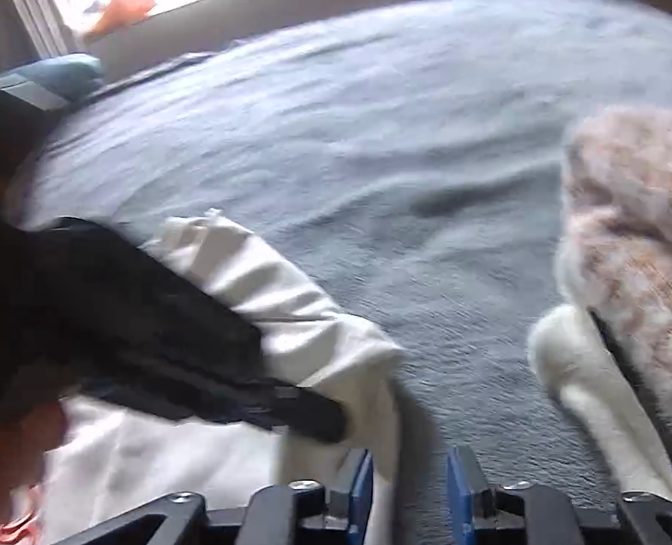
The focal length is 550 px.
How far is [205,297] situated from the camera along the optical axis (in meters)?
0.169

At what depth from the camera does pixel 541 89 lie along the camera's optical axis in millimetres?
547

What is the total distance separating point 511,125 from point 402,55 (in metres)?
0.356

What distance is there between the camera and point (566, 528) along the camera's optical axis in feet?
0.239

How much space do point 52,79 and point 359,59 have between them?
32.33 inches

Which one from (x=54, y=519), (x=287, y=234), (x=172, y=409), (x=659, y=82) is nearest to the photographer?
(x=172, y=409)

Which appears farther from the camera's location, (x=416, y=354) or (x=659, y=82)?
(x=659, y=82)

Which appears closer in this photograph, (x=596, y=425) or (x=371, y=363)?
(x=596, y=425)

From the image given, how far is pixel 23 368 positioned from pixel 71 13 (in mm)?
2263

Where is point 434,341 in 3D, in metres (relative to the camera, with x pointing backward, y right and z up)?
(-0.290, 0.052, -0.036)

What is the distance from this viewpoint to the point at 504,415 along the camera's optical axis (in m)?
0.236

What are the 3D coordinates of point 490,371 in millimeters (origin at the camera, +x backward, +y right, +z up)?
(-261, 74, -48)

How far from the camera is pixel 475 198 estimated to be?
1.300 ft

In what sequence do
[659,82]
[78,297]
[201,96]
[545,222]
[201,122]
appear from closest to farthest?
[78,297] < [545,222] < [659,82] < [201,122] < [201,96]

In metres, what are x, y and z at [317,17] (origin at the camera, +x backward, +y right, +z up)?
(-1.812, -0.087, 0.889)

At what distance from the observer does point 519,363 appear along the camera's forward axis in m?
0.259

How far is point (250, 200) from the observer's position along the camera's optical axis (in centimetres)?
49.4

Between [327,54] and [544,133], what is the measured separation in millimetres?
550

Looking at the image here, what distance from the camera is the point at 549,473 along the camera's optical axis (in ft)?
0.672

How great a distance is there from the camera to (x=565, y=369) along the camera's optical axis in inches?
8.50

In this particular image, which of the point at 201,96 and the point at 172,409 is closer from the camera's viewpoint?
the point at 172,409

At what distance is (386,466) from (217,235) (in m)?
0.249

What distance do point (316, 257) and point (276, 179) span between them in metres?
0.158
